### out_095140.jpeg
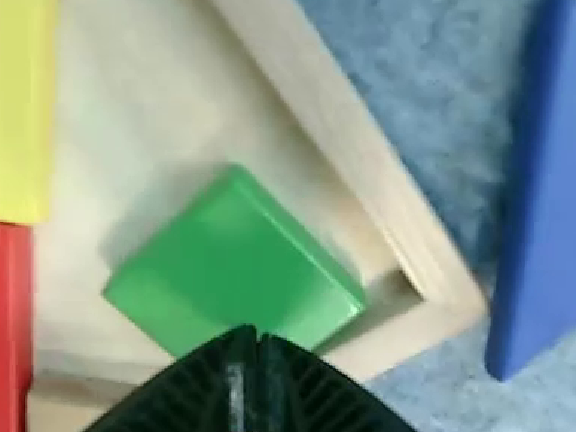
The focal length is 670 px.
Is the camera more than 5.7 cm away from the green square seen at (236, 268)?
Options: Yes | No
Yes

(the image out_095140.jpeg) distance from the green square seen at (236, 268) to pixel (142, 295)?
1.8 cm.

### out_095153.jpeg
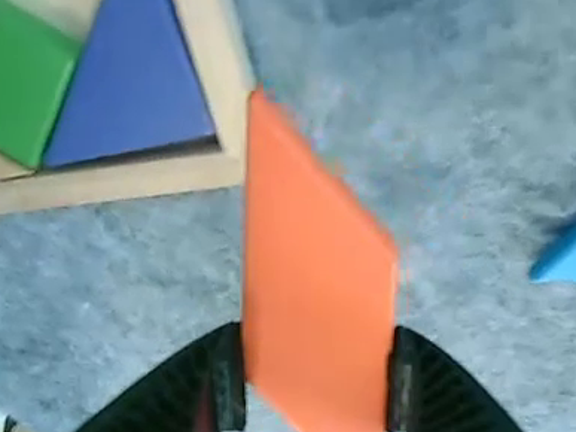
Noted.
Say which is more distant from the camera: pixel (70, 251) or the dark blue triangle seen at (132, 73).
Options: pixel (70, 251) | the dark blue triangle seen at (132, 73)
pixel (70, 251)

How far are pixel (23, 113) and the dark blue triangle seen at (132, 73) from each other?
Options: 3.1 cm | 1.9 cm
3.1 cm

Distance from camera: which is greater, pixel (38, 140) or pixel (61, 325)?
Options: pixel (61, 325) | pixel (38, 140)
pixel (61, 325)

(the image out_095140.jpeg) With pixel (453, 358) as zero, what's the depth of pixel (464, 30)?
-2.7 cm.

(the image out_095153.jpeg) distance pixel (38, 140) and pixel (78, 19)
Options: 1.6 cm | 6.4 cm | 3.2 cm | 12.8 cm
3.2 cm

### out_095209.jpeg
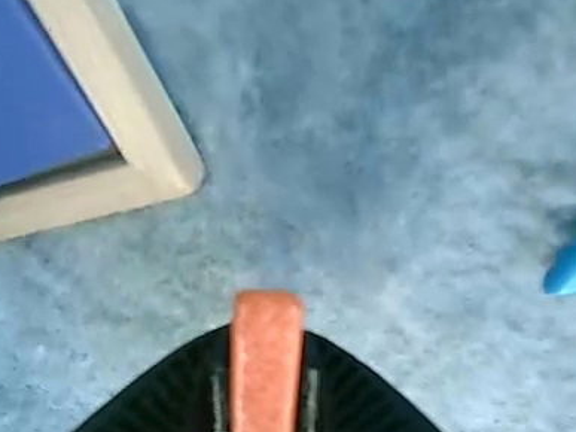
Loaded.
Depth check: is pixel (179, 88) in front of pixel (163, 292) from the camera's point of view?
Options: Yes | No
Yes

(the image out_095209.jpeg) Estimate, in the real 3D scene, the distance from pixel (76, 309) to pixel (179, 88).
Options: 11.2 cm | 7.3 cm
7.3 cm

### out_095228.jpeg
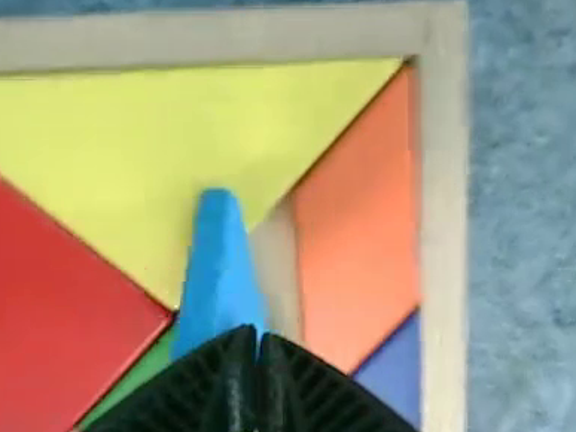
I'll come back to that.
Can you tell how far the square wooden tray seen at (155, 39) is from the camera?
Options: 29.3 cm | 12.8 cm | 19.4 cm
12.8 cm

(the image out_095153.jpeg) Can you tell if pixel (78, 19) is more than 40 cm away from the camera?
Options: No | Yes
No

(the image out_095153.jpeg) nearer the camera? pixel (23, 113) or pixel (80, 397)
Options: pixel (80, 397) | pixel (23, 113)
pixel (23, 113)

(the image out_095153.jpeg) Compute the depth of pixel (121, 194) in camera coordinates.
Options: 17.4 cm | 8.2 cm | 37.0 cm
17.4 cm

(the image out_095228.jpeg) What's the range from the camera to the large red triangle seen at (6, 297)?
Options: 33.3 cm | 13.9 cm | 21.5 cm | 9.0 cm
13.9 cm

